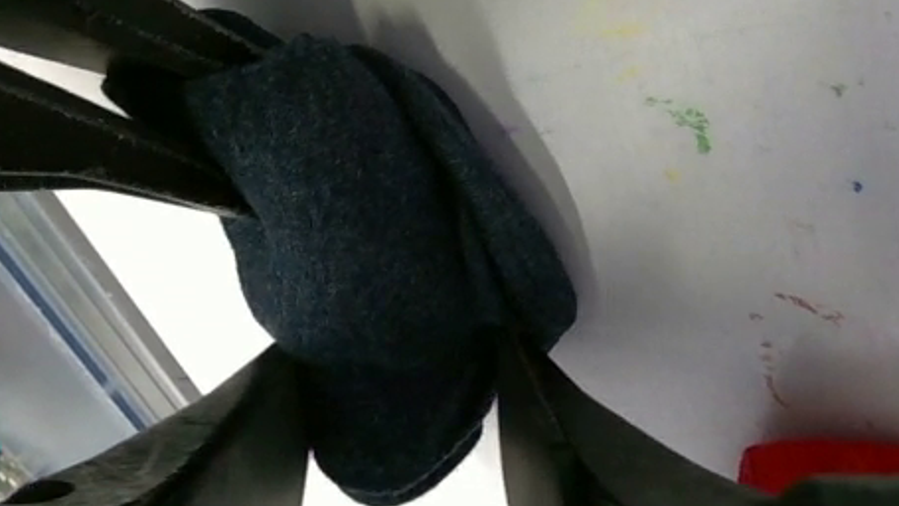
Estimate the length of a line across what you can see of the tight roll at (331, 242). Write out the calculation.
True size ≈ 4.5 cm
Opposite edges: (243, 293), (487, 154)
Size in the image = √((487 − 243)² + (293 − 154)²) = 281 px
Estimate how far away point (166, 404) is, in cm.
31.6
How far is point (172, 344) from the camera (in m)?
0.27
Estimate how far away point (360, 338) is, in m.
0.12
